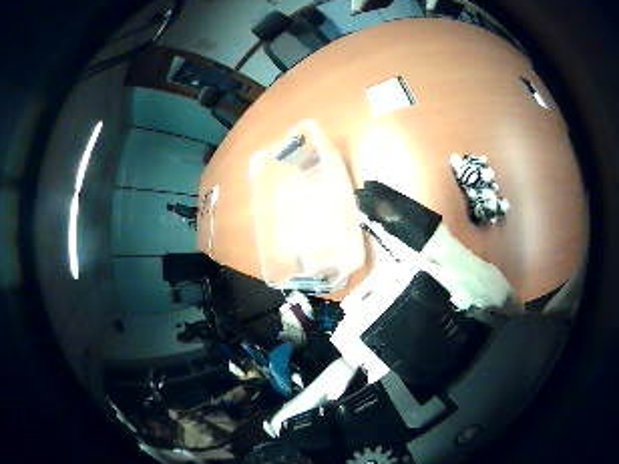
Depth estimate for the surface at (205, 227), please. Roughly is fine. 1609 mm.
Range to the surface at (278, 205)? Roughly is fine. 574 mm.
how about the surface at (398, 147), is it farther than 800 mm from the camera No.
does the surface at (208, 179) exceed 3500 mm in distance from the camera No.
